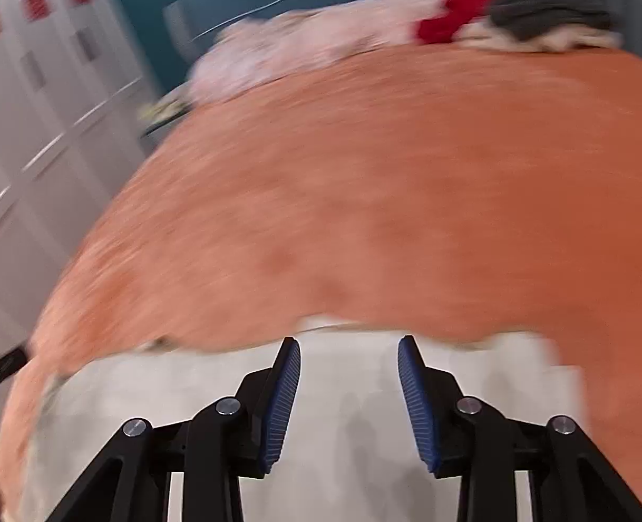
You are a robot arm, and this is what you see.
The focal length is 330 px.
> How much distance separates the camera from pixel (330,285)? Reply in plain English.
The camera's distance to pixel (330,285) comes out to 30.6 centimetres.
> Taking 20 centimetres as the threshold, is pixel (477,191) beyond it from the camera?
yep
> How far away does pixel (313,15) sit from the point where this was shot? Reply in plain English.
The camera is separated from pixel (313,15) by 107.9 centimetres.
> Of pixel (255,399) and pixel (430,276), which lies nearer to the camera? Reply in plain English.
Of pixel (255,399) and pixel (430,276), the lower depth value goes to pixel (255,399).
> Less than 11 centimetres between the lens and pixel (537,242)?
nope
> Compute the depth of pixel (207,9) in camera coordinates. Reply in plain English.
The estimated depth of pixel (207,9) from the camera is 125.1 centimetres.
